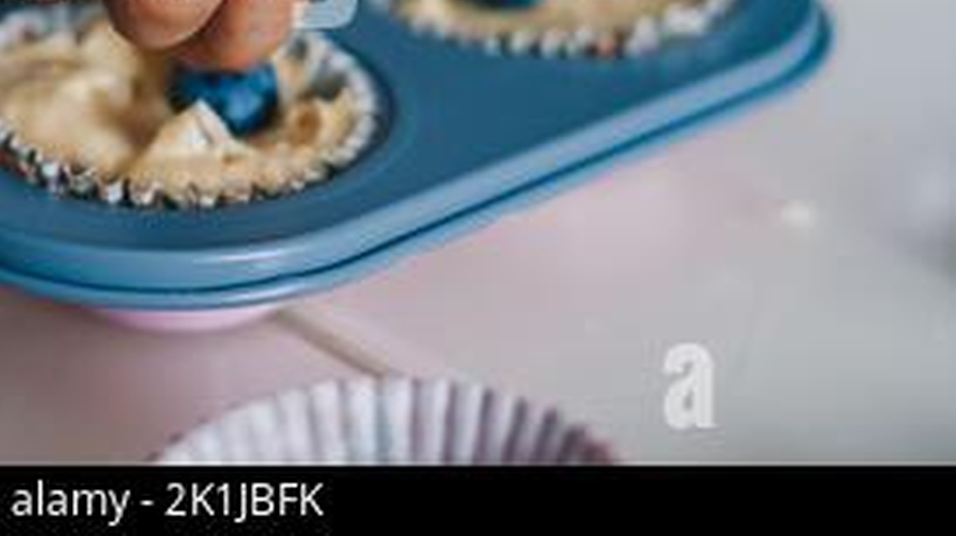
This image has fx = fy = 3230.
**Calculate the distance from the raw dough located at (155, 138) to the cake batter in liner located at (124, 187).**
1.6 centimeters

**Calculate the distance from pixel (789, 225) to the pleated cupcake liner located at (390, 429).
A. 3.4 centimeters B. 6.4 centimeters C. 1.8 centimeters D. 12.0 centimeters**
D

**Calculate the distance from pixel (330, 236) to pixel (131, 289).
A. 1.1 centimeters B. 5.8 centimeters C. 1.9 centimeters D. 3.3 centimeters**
D

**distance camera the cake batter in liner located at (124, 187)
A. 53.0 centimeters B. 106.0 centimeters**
A

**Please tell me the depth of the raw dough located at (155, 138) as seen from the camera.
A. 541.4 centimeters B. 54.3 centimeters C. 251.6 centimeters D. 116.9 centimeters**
B

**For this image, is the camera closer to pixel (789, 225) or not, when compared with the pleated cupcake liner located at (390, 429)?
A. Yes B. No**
B

